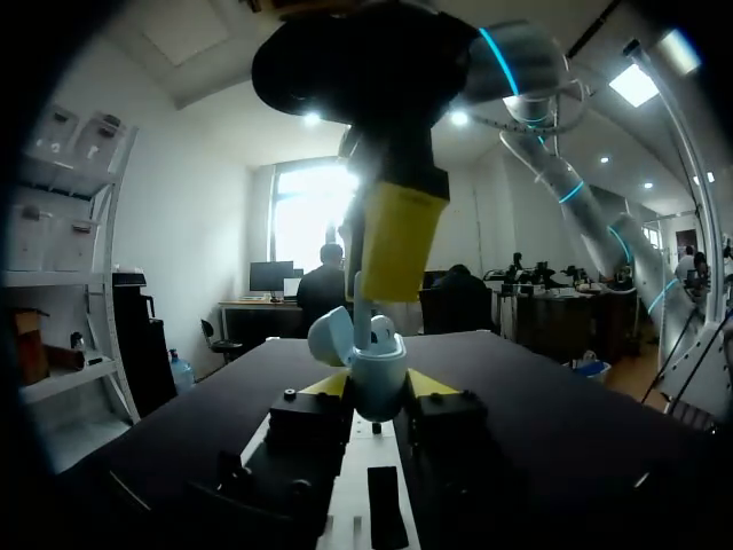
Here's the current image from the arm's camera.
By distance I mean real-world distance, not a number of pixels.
Compute the norm of the vector from the spot at pixel (444, 332) to the spot at pixel (329, 123).
Answer: I'd say 2.24m.
I need the actual distance from the spot at pixel (310, 103) to the spot at pixel (276, 162), not the on-screen one.
Answer: I'd say 3.22m.
distance the spot at pixel (270, 148) and the spot at pixel (329, 167)
Answer: Just about 0.81m.
What distance separates the spot at pixel (329, 123) from the camera?
Answer: The camera is 2.07m from the spot at pixel (329, 123).
